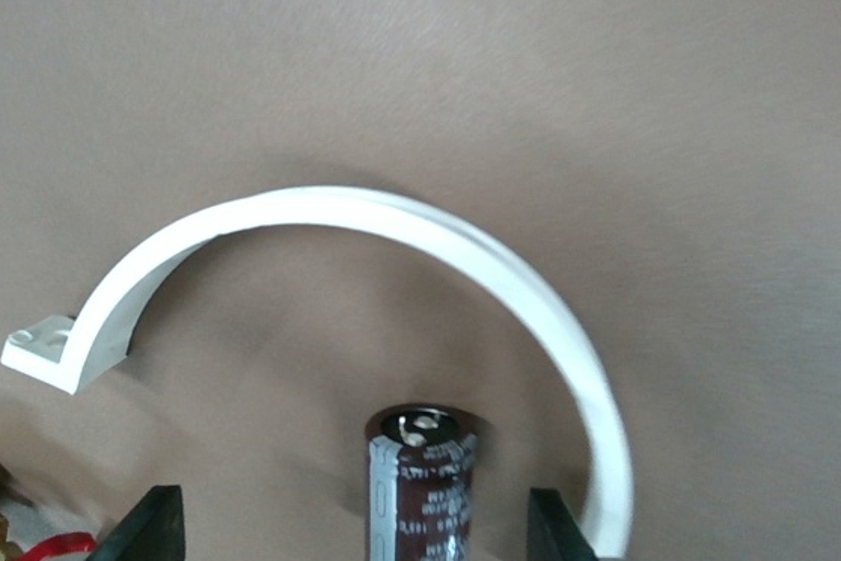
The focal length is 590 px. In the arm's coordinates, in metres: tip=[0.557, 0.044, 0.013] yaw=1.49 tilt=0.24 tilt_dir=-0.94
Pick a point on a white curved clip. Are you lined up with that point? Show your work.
White curved clip: at (61, 352)
Spot straight below the gripper: (370, 482)
Error right in the picture ~ -0.087 m
Error up in the picture ~ 0.046 m
Picture right, in the arm's axes = (cos(yaw), sin(yaw)) = (cos(1.49), sin(1.49)) = (0.081, 0.997)
Picture up, in the arm's axes = (-sin(yaw), cos(yaw)) = (-0.997, 0.081)
Move = error right * picture right + error up * picture up = -0.087 * (0.081, 0.997) + 0.046 * (-0.997, 0.081) = (-0.053, -0.083) m
New position = tip + move = (0.557, 0.044) + (-0.053, -0.083) = (0.504, -0.039) m
Length of the move = sqrt((-0.053)**2 + (-0.083)**2) = 0.098 m
Lined up (within 0.02 m)? 0.098 >= 0.02, so no
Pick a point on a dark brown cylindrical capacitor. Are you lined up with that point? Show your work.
Dark brown cylindrical capacitor: at (422, 447)
Spot straight below the gripper: (370, 482)
Error right in the picture ~ 0.019 m
Error up in the picture ~ 0.027 m
Picture right, in the arm's axes = (cos(yaw), sin(yaw)) = (cos(1.49), sin(1.49)) = (0.081, 0.997)
Picture up, in the arm's axes = (-sin(yaw), cos(yaw)) = (-0.997, 0.081)
Move = error right * picture right + error up * picture up = 0.019 * (0.081, 0.997) + 0.027 * (-0.997, 0.081) = (-0.025, 0.021) m
New position = tip + move = (0.557, 0.044) + (-0.025, 0.021) = (0.532, 0.065) m
Length of the move = sqrt((-0.025)**2 + 0.021**2) = 0.033 m
Lined up (within 0.02 m)? 0.033 >= 0.02, so no
